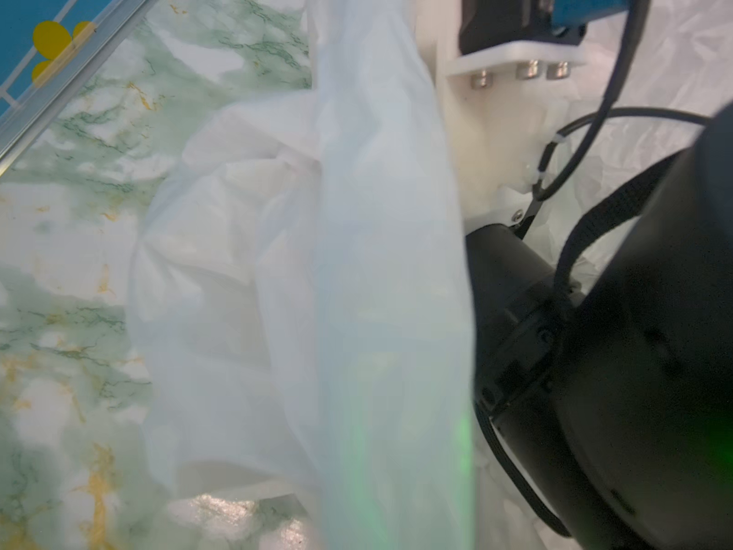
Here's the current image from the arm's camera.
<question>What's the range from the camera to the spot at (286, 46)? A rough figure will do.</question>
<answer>10 inches</answer>
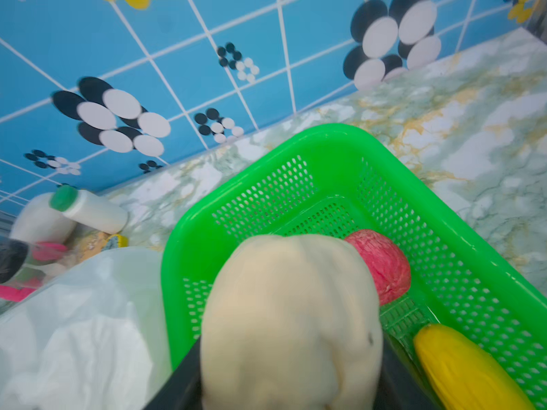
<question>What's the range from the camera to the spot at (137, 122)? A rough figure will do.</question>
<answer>18 inches</answer>
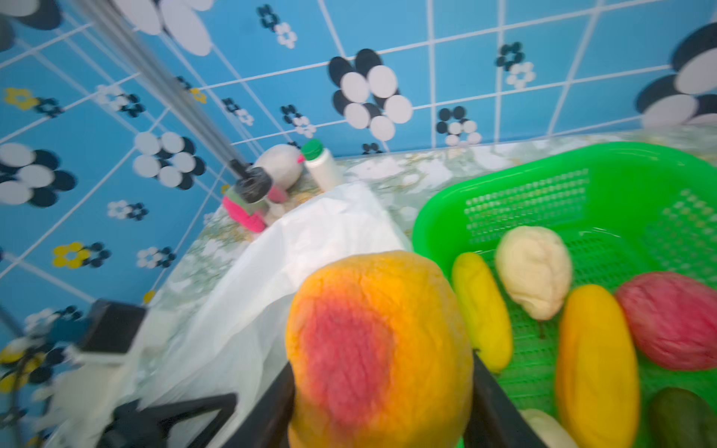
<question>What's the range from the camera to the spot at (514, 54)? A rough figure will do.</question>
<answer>15 inches</answer>
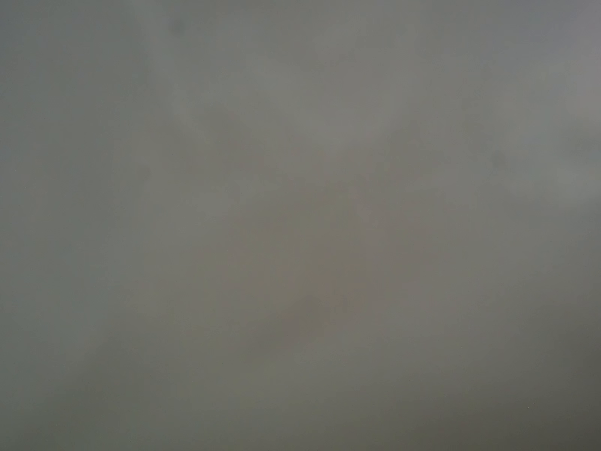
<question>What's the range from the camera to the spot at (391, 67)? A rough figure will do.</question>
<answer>8 inches</answer>
